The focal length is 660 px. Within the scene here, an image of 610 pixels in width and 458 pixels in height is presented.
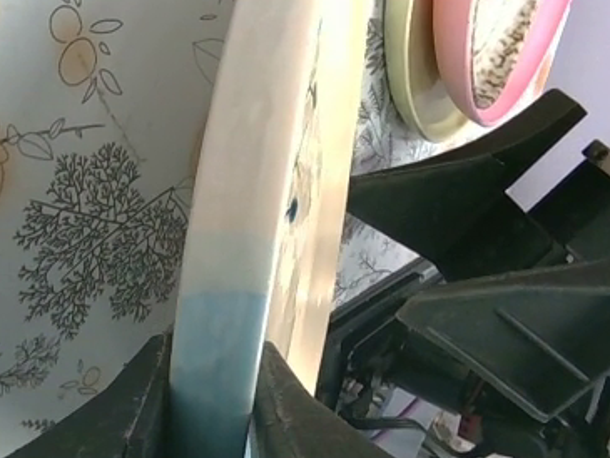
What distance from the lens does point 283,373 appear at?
0.12 metres

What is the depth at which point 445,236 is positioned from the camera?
1.105 ft

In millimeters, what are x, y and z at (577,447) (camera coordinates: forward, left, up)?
(414, -165, -134)

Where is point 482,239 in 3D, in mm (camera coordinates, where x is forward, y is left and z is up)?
(332, -85, -6)

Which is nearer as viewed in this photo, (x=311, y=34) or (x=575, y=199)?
(x=311, y=34)

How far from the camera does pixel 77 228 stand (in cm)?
18.1

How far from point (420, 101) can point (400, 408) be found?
0.996 feet

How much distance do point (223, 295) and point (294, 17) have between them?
0.150 feet

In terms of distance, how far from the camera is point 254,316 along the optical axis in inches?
4.01

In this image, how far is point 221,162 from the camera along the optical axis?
102 millimetres

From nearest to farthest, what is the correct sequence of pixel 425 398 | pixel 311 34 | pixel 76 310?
pixel 311 34
pixel 76 310
pixel 425 398

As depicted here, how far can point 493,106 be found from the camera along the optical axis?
0.38m

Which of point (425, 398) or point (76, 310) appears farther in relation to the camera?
point (425, 398)

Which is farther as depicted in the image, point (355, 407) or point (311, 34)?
point (355, 407)

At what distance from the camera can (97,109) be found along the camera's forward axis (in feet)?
0.57

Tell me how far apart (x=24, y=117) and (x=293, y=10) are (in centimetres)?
8.0

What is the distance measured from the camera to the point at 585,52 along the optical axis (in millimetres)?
663

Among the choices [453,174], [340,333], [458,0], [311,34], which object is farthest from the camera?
[340,333]

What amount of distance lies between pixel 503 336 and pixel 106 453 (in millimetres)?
198

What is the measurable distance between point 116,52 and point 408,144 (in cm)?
23.8

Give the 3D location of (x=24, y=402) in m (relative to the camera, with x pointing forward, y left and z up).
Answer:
(0.183, 0.083, -0.051)

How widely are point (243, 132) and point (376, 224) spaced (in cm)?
22.3

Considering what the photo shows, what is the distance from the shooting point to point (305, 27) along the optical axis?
107mm
